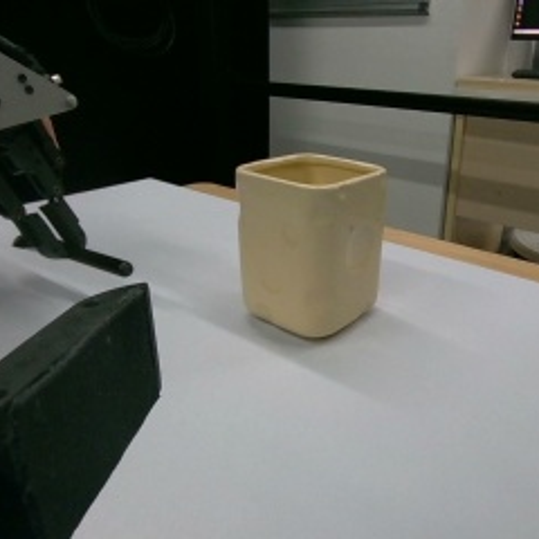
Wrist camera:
**Question:** Set the gripper width for the cup at pixel (311, 241): how wide is it? In inches, please.
**Answer:** 3.8 inches.

**Question:** please estimate depth for the cup at pixel (311, 241)
In inches, please.
**Answer:** 11.6 inches.

